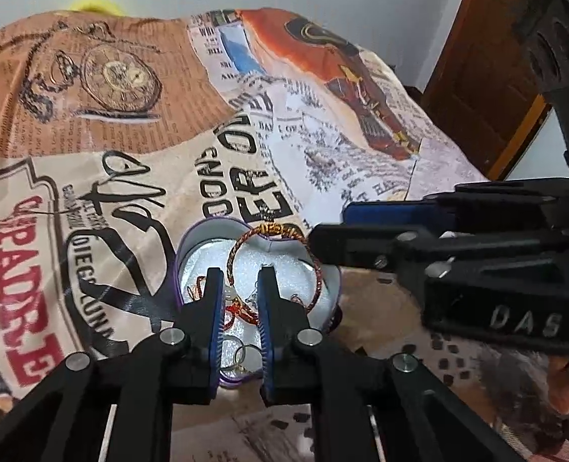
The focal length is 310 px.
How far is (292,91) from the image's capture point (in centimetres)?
36.3

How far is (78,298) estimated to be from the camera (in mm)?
158

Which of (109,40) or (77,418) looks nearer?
(77,418)

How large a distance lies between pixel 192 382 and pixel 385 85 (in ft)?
1.94

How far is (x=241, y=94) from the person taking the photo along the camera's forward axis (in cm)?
42.3

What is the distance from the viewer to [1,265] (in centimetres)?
14.0

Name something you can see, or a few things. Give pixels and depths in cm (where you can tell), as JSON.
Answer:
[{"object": "heart-shaped purple box", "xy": [192, 248], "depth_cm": 18.3}, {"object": "wooden door", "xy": [504, 27]}, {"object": "printed bedspread", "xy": [152, 137], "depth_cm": 35.8}, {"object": "red-and-gold thread bangle", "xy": [272, 231]}]

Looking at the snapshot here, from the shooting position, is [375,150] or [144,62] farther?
[144,62]

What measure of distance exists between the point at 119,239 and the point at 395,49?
6.560ft

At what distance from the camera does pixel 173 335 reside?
0.266 feet

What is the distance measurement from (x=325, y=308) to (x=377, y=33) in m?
1.82

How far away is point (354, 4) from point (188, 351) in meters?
1.72

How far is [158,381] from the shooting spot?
0.06 meters

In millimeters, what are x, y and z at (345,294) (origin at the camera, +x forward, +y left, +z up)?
(209, -43, -44)

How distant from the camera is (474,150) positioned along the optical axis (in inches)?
64.53

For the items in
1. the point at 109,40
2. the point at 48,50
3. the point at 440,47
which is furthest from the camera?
the point at 440,47

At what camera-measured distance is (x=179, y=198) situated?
21.7 cm

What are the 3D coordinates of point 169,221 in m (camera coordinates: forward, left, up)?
(0.203, 0.079, 0.005)
